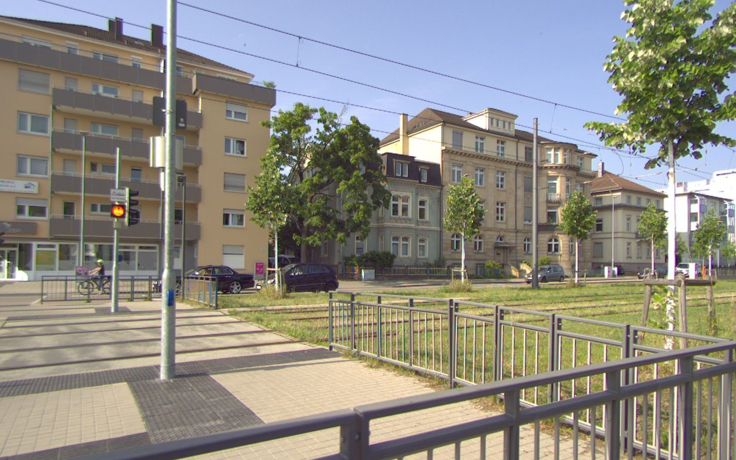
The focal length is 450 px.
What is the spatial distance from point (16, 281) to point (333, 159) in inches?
898

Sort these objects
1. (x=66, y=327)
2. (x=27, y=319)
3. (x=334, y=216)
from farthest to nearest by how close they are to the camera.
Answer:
(x=334, y=216) → (x=27, y=319) → (x=66, y=327)

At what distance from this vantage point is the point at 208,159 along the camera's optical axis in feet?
113

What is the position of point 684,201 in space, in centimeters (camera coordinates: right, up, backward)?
(5514, 466, -8035)

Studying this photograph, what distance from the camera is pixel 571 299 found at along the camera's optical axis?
1803 centimetres

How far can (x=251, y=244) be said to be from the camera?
36.0m

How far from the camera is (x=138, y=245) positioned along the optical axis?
3290cm

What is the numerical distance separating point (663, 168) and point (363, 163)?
35.8 meters

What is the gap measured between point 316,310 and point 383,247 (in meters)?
30.6

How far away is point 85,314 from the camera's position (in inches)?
435

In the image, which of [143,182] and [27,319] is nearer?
[27,319]

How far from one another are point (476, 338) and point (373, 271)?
32186 millimetres

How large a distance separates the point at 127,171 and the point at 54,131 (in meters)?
5.11

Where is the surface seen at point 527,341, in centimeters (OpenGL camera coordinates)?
(296, -200, -835)

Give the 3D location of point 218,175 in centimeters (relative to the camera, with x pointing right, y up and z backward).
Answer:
(-1175, 411, -3477)

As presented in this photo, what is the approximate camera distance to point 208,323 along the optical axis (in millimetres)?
10177

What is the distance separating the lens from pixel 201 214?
33.9 metres

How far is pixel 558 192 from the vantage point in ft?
190

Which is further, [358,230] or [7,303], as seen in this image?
[358,230]

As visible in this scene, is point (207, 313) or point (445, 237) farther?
point (445, 237)

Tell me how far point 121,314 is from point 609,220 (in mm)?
72780

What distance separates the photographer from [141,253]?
3298 centimetres

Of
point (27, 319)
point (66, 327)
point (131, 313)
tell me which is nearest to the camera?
point (66, 327)
